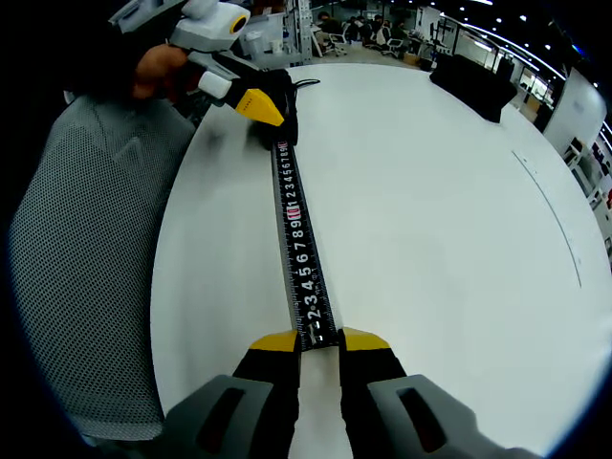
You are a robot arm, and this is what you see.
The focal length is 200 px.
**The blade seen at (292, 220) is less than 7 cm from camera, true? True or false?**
False.

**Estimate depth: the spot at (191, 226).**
17.8 cm.

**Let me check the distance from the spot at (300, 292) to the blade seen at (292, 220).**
5.6 cm.

